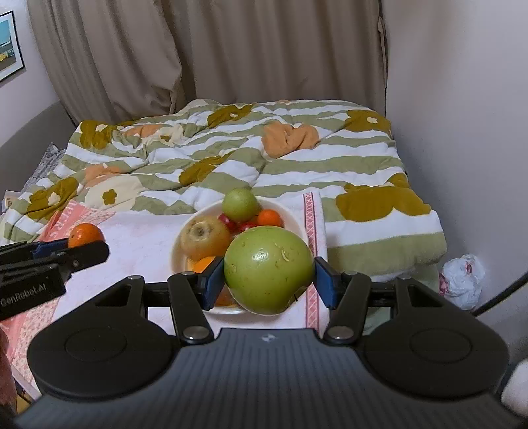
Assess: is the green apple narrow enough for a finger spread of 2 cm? no
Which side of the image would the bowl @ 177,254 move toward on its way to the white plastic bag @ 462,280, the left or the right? right
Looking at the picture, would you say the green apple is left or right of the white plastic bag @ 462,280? left
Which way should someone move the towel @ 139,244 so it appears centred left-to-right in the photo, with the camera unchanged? right
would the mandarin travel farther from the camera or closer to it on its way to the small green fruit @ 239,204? farther
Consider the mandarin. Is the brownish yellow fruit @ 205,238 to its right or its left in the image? right
